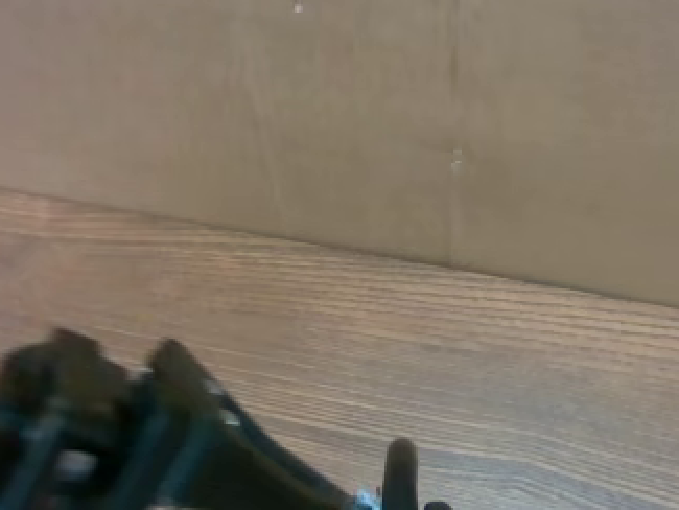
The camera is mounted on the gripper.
Guess how far the point at x=76, y=184 is from the lens. No need to be exact.
Answer: 65 centimeters.
Which object, the point at x=63, y=364 or the point at x=669, y=406, has more distance to the camera?
Answer: Farther: the point at x=669, y=406
Depth reading at the point at x=372, y=193? No need to be exact.
Answer: The point at x=372, y=193 sits about 53 centimeters away.
Work out how much farther the point at x=24, y=15 lies from the camera than the point at x=531, y=90 does. No need to be exact.
Answer: About 10 centimeters further away.
Work out how far the point at x=132, y=34 is from the camera's viewpoint. No need to be exact.
Answer: I'd estimate 49 centimeters.
Find the real distance, not the image one, between the point at x=132, y=34 and the point at x=63, y=364. No need to be exact.
Answer: Roughly 37 centimeters in a straight line.
